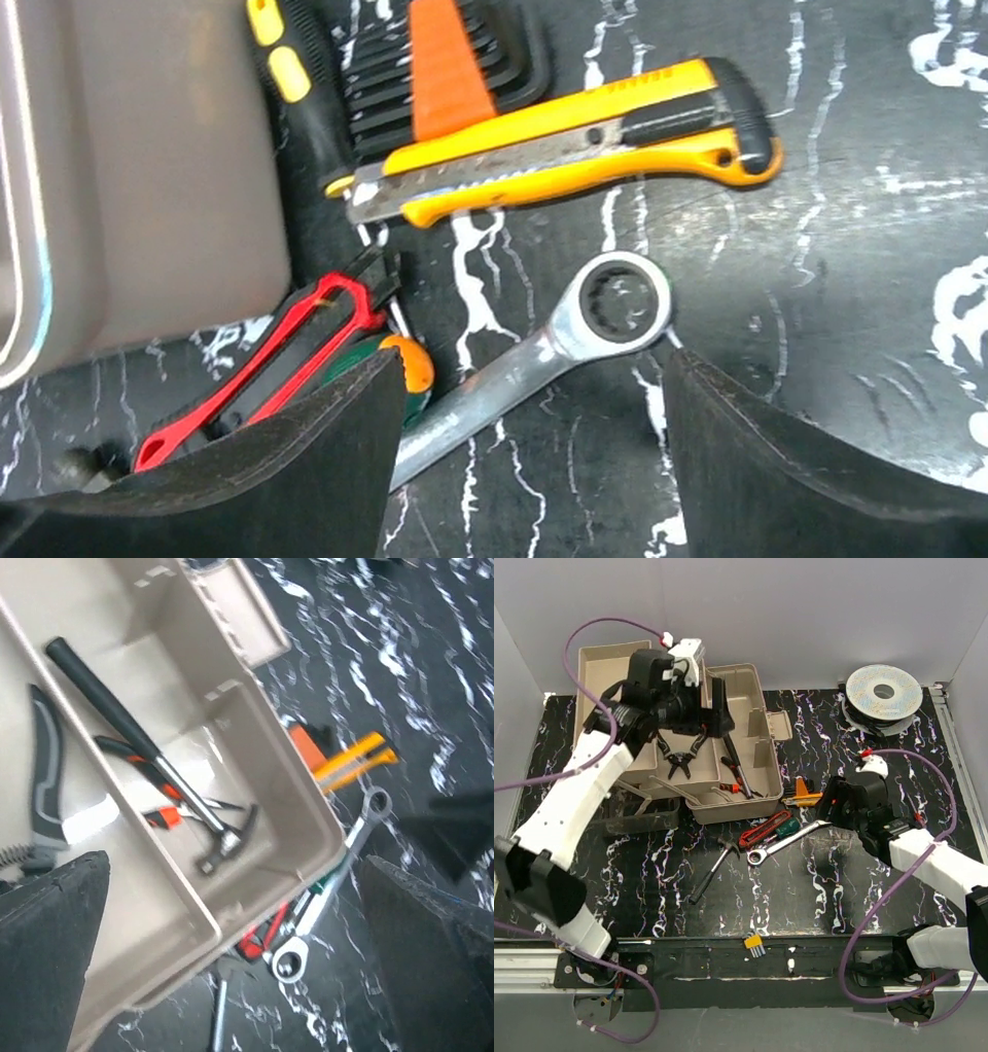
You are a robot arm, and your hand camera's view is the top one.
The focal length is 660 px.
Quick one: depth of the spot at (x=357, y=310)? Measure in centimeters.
23.4 centimeters.
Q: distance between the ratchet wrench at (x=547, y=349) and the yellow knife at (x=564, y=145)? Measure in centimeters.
6.6 centimeters.
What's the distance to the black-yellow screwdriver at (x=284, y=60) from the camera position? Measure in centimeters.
23.8 centimeters.
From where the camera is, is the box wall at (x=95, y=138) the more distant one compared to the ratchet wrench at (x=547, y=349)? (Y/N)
N.
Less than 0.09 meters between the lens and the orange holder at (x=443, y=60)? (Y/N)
N.
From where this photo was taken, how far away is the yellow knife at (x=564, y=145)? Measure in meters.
0.207 meters.
